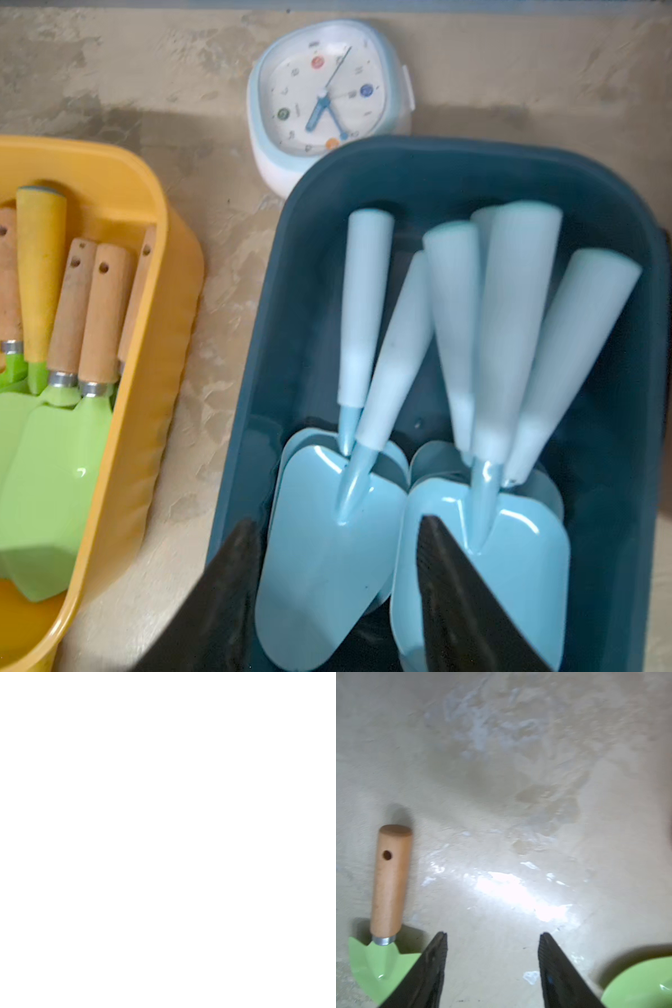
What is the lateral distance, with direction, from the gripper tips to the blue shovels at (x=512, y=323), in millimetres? Right: 73 millimeters.
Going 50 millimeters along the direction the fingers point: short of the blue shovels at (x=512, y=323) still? Yes.
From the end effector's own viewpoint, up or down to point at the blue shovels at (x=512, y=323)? Up.
